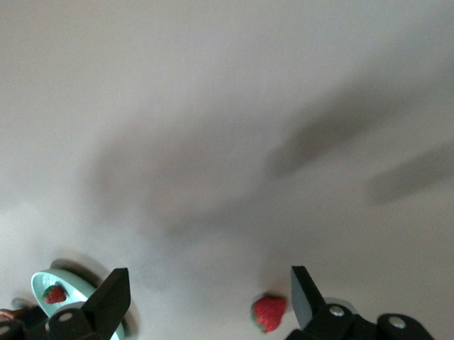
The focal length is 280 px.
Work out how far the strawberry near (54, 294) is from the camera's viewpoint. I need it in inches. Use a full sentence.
Looking through the camera, the strawberry near (54, 294) is about 17 inches away.

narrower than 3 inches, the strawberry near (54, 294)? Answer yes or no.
Yes

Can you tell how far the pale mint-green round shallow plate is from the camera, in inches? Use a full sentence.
The pale mint-green round shallow plate sits 16 inches from the camera.

